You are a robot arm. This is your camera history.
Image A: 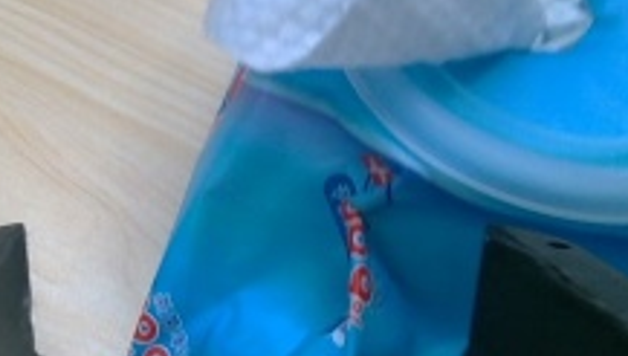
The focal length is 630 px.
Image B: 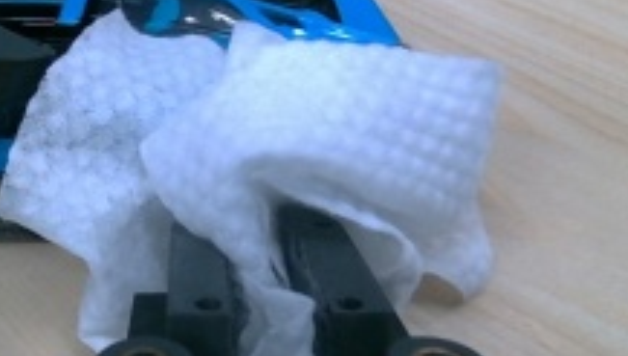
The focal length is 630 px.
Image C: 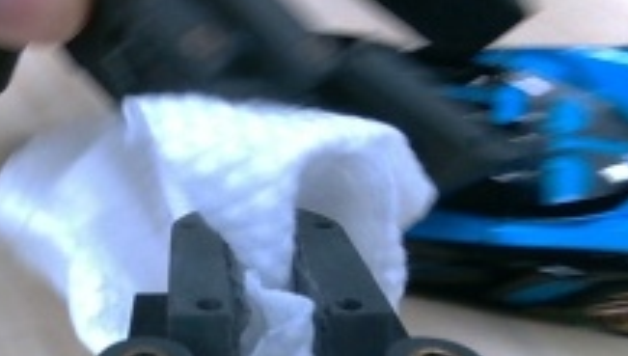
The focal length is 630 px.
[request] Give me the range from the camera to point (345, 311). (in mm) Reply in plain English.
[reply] Roughly 70 millimetres from the viewpoint.
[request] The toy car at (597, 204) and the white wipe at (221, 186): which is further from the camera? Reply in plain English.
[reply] The toy car sits farther back.
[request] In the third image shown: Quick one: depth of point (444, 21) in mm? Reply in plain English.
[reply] Roughly 161 millimetres from the viewpoint.
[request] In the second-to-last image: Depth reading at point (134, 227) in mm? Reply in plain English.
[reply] Point (134, 227) sits about 89 millimetres away.
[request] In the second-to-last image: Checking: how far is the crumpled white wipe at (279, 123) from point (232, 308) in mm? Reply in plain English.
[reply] 25 millimetres or so.
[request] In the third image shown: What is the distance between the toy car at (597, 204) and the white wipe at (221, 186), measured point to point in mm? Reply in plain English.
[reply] approx 90 millimetres
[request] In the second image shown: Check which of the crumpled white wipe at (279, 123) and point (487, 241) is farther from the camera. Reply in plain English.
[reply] I think point (487, 241).
